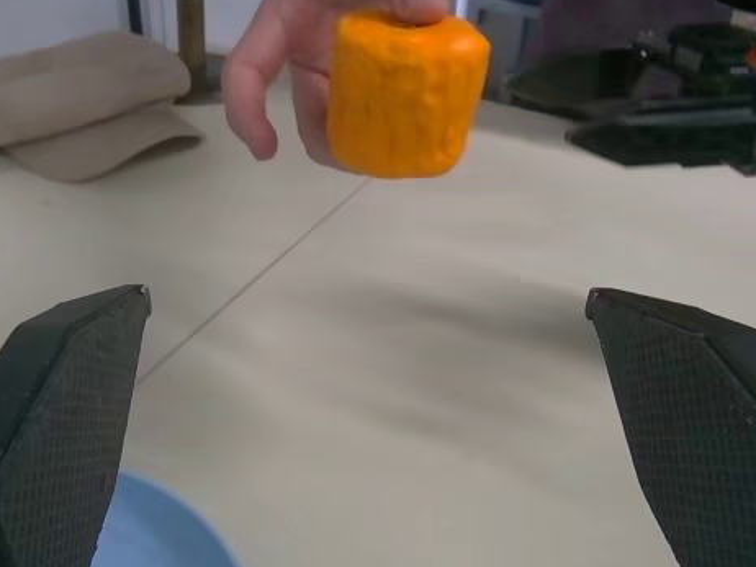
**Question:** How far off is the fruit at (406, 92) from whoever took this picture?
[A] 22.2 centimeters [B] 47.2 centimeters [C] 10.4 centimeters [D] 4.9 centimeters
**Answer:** [A] 22.2 centimeters

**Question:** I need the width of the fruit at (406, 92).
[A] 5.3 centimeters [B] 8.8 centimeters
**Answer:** [A] 5.3 centimeters

